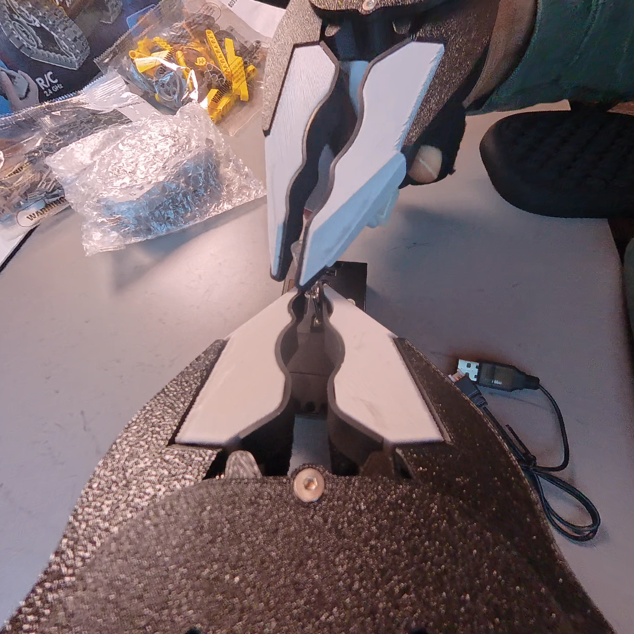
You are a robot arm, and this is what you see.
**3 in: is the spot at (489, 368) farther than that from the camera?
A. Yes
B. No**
A. Yes

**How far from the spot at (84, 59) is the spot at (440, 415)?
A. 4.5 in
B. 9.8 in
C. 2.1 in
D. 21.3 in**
D. 21.3 in

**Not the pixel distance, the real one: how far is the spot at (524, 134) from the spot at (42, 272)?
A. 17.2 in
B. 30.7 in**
A. 17.2 in

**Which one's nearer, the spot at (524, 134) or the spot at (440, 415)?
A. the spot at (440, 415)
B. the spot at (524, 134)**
A. the spot at (440, 415)

